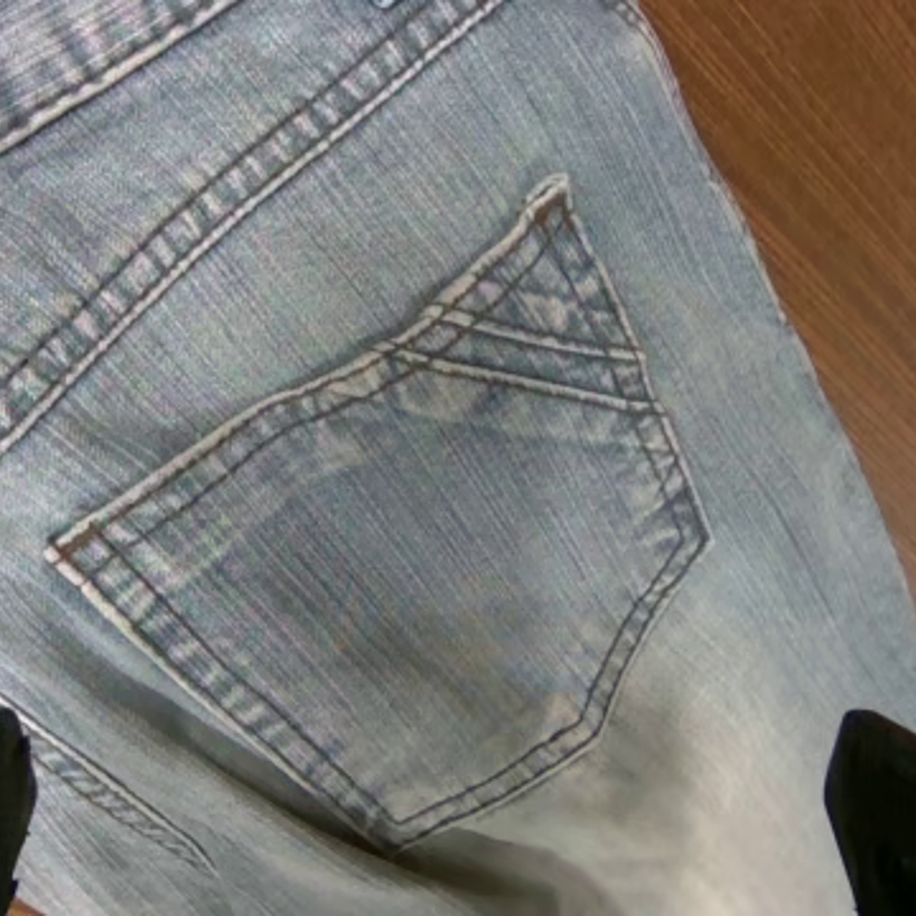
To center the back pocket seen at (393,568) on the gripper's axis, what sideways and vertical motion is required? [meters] 0.012 m left and 0.051 m down
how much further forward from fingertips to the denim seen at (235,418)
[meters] 0.109 m
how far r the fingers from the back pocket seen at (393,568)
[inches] 5.0 in
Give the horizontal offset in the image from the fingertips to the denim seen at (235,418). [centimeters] 4.8 cm left
